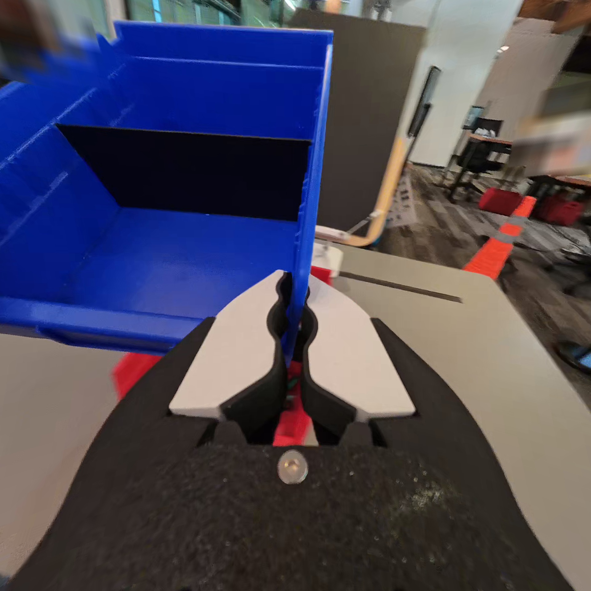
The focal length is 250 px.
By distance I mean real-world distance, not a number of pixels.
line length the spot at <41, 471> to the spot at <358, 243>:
570mm.
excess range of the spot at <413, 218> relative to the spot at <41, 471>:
2006mm.
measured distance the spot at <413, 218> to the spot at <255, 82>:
2354mm.
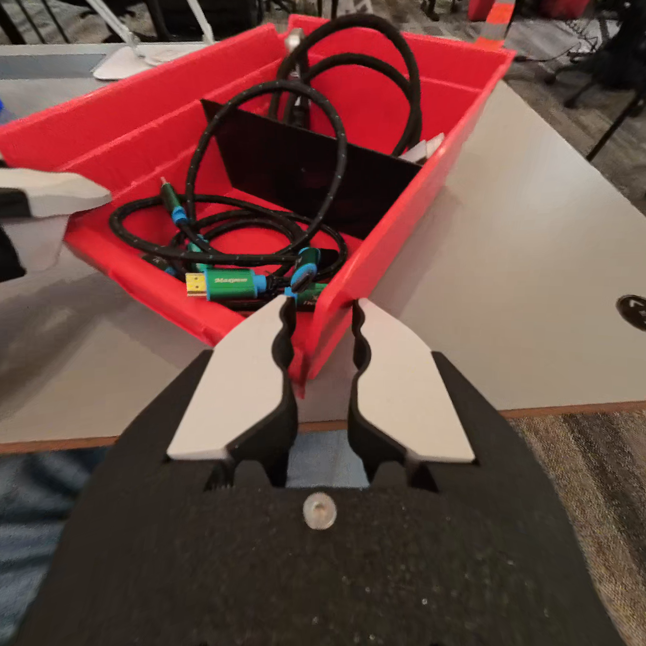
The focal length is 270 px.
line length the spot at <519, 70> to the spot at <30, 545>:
3551mm.
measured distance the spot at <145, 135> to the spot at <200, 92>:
62mm.
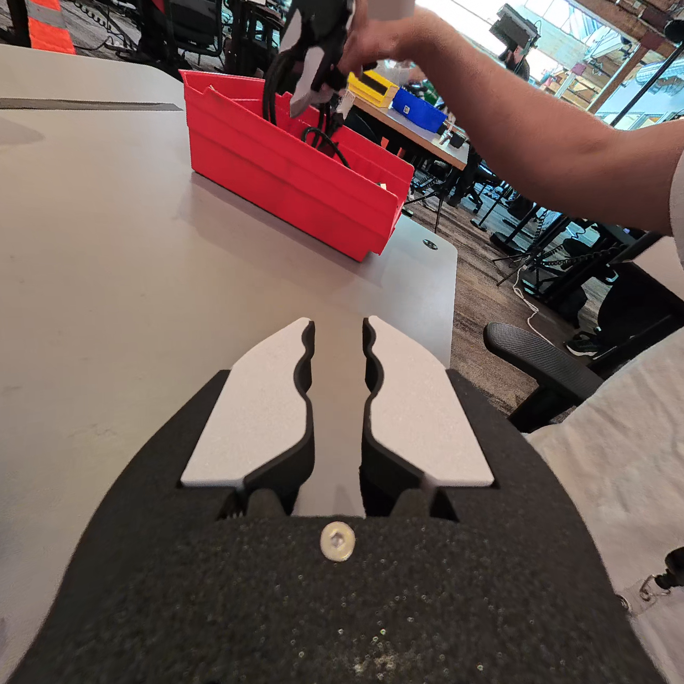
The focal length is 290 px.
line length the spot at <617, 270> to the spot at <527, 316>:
2150mm.
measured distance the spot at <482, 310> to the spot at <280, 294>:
2117mm.
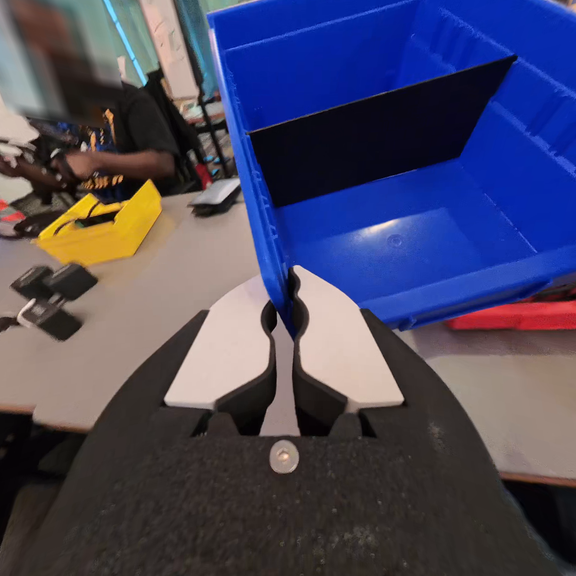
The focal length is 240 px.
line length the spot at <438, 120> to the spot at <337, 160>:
85mm.
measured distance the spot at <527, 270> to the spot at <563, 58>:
137mm.
